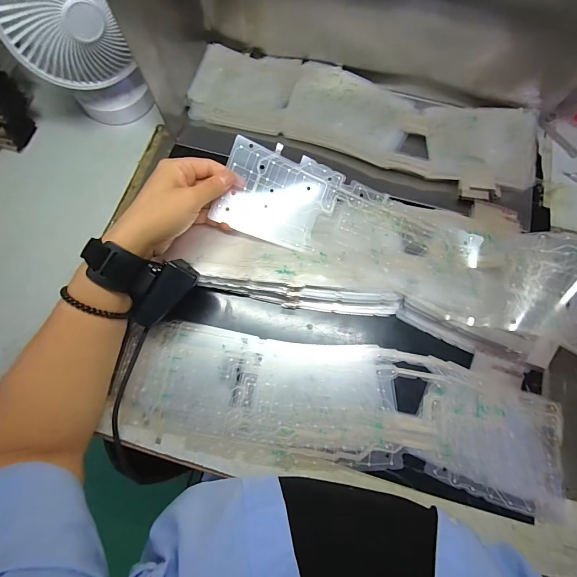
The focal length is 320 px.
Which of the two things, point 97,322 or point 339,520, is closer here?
point 97,322

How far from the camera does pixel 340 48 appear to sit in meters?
0.422

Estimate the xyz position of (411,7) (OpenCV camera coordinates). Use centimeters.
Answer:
(14.3, -32.5, 36.5)

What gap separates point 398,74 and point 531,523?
559mm

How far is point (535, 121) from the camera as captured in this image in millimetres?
417

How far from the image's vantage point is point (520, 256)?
30.4 centimetres

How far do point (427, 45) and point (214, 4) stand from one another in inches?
10.98

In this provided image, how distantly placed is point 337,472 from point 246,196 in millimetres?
297

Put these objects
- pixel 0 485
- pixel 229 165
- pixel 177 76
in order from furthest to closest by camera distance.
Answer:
pixel 177 76 > pixel 229 165 > pixel 0 485

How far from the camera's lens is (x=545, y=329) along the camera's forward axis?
286 mm

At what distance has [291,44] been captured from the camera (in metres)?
0.431

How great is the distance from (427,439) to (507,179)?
330 millimetres

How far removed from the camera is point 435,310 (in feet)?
1.093

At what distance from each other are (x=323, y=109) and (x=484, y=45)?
19.8 cm

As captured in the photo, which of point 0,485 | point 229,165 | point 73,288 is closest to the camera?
point 0,485

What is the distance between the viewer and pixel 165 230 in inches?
11.36

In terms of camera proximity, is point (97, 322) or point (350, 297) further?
point (350, 297)

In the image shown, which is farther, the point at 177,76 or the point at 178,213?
the point at 177,76

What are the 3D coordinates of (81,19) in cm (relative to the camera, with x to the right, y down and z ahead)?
(-20.3, -26.4, 31.1)

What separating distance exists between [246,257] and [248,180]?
8.1 cm

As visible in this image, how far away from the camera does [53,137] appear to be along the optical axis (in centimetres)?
42.2

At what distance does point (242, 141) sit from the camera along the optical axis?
1.059 feet

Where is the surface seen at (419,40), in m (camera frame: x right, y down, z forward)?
(0.164, -0.311, 0.396)
